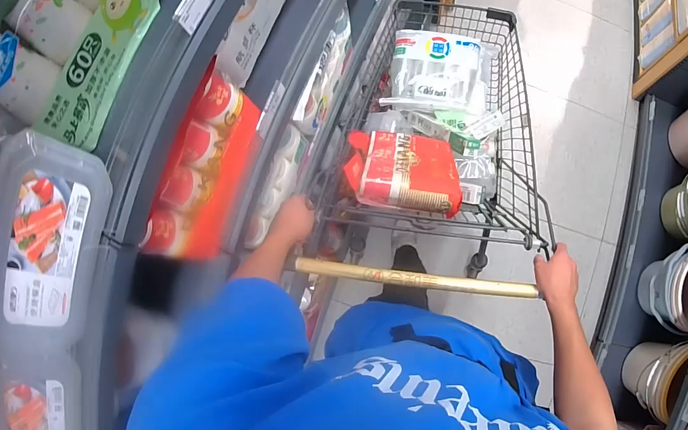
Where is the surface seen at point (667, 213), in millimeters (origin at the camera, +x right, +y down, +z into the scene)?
(1419, 7, 1289)

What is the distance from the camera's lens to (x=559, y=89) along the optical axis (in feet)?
5.360

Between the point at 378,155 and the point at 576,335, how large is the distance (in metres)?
0.605

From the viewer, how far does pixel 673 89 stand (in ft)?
4.045

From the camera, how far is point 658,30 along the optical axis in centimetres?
132.7

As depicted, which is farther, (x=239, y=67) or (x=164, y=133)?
(x=239, y=67)

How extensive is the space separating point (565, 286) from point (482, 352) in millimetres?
191

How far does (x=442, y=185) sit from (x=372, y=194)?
0.494 ft

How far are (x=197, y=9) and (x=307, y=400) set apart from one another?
42.0cm

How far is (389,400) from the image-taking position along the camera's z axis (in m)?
0.323

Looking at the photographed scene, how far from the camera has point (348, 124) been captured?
129.5cm

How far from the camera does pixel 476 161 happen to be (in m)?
0.992

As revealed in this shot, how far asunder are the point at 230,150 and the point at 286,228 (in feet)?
0.551

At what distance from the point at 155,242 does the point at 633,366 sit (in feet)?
5.531

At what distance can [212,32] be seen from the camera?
0.408m

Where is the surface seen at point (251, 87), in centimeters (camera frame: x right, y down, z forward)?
(-18.6, -24.1, 71.3)

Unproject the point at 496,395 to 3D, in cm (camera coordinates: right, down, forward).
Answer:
(17.6, 22.4, 41.3)

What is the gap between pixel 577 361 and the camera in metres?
0.465

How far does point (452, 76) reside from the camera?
1134mm
